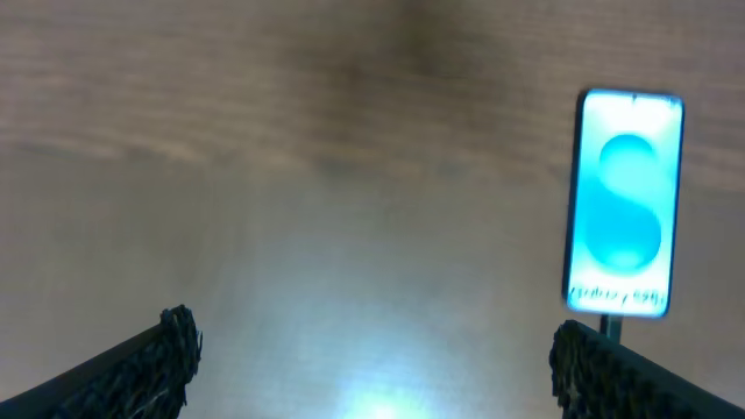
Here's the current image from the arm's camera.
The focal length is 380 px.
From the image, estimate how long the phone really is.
160 millimeters.

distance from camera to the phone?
266 millimeters.

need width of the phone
77 millimeters.

